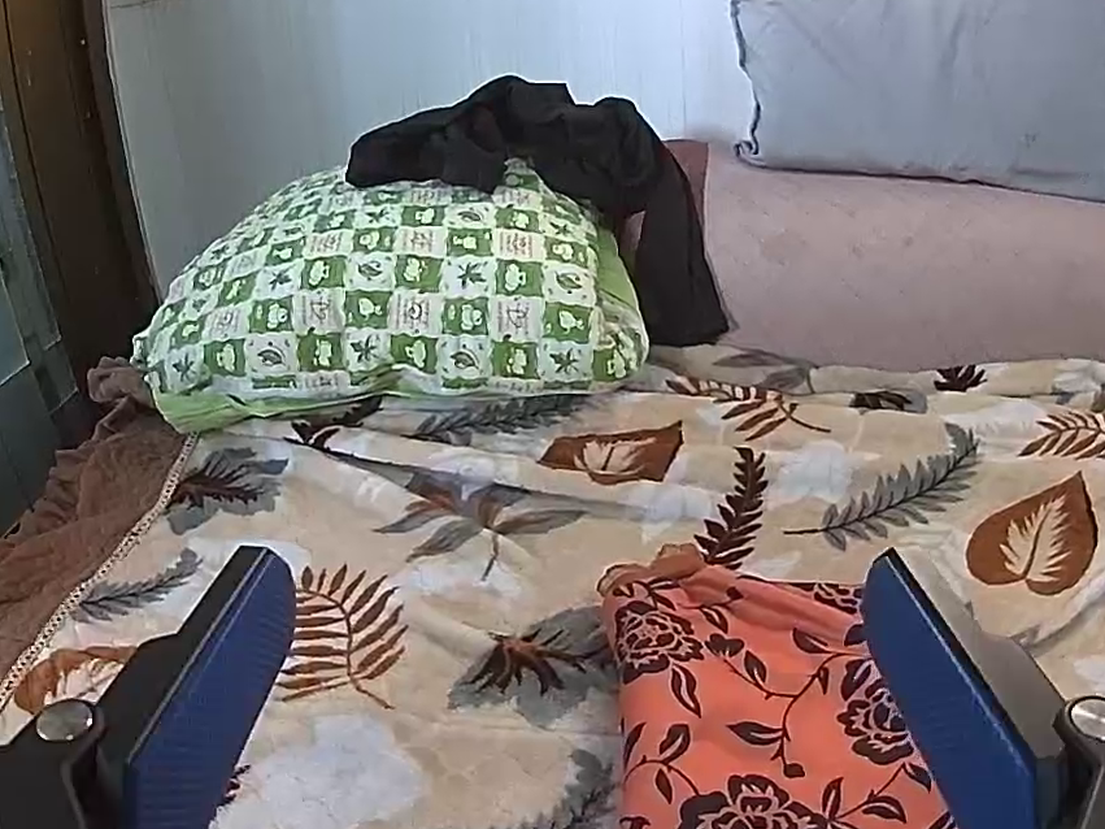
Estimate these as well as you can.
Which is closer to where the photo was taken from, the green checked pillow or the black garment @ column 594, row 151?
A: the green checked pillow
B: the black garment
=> A
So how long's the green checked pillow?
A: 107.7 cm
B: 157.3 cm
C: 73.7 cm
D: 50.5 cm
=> D
